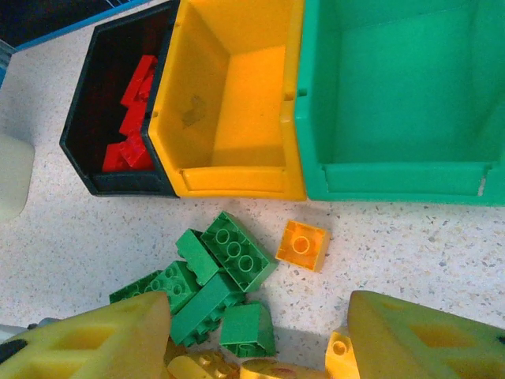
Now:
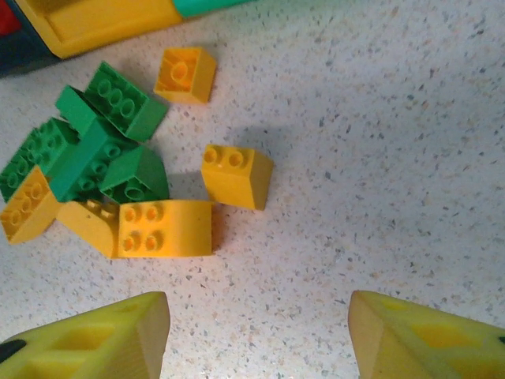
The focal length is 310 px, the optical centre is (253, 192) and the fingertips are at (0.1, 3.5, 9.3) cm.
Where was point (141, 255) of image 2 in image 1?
out of view
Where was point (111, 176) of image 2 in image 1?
[229, 330]
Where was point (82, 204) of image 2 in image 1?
[195, 360]
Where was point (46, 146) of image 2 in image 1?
[171, 290]
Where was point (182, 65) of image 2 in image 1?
[304, 240]
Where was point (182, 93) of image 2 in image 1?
[302, 265]
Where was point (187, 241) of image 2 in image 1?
out of view
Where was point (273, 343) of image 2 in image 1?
out of view
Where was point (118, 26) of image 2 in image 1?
[246, 192]
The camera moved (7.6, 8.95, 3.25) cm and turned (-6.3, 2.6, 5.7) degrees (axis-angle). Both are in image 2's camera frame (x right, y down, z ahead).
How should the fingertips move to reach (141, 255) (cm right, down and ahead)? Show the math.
Match in image 1: out of view, so can't triangulate
Depth ≈ 17.1 cm
Right of the camera = (x − centre x) × depth ÷ focal length = (141 − 253) × 17.1 ÷ 310 = -6.2 cm
Down from the camera = (y − centre y) × depth ÷ focal length = (255 − 192) × 17.1 ÷ 310 = 3.5 cm
Offset = (right, down, depth) − fingertips = (-6.2, 3.5, 17.1) − (0.1, 3.5, 9.3) = (-6.3, 0.0, 7.8) cm
Is that point where the fingertips would close? no
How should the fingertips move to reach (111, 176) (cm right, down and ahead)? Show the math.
Match in image 1: (229, 330)
Lens distortion: small
Corrected for the turn = (229, 330) rotated by (6.3, -2.6, -5.7) degrees = (228, 294)
Disparity in y = 294 − 176 = 118 px
Pixels from centre = 294 − 192 = 102 px
Depth = (focal length × move down − pixels from centre × move ahead) ÷ disparity = (310 × 8.95 − 102 × 3.25) ÷ 118 = (2774.5 − 331.5) ÷ 118 = 2443 ÷ 118 = 20.7 cm
Right of the camera = (x − centre x) × depth ÷ focal length = (111 − 253) × 20.7 ÷ 310 = -9.5 cm
Down from the camera = (y − centre y) × depth ÷ focal length = (176 − 192) × 20.7 ÷ 310 = -1.1 cm
Offset = (right, down, depth) − fingertips = (-9.5, -1.1, 20.7) − (0.1, 3.5, 9.3) = (-9.6, -4.6, 11.4) cm
Is that point where the fingertips would close? no
